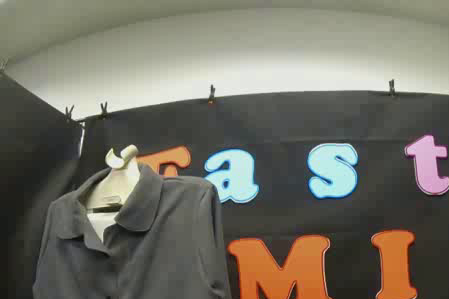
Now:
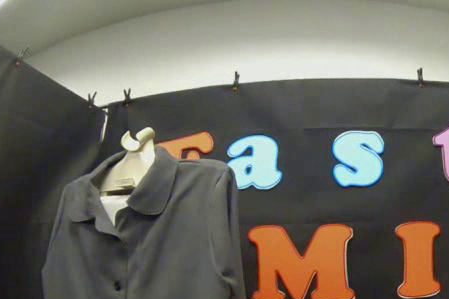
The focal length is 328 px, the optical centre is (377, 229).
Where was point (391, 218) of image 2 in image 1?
[367, 228]
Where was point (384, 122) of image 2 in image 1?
[357, 134]
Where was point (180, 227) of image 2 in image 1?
[168, 243]
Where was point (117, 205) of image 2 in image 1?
[105, 222]
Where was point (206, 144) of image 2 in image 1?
[183, 158]
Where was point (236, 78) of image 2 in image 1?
[212, 92]
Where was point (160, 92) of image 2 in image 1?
[137, 106]
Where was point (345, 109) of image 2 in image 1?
[319, 121]
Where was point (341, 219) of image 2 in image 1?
[318, 230]
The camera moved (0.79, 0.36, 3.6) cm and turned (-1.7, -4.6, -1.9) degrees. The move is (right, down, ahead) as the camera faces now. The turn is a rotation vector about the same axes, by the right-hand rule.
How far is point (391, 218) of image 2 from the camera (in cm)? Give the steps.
In image 1: (367, 228)
Lens distortion: small
Corrected for the turn = (367, 228) rotated by (1.7, 4.6, 1.9) degrees = (394, 218)
Shift in x = 394 - 391 = 3 px, too small to triangulate
Estimated depth ≈ 128.0 cm
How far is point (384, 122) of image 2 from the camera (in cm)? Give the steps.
In image 1: (357, 134)
Lens distortion: too large to triangulate
Estimated depth ≈ 135.4 cm
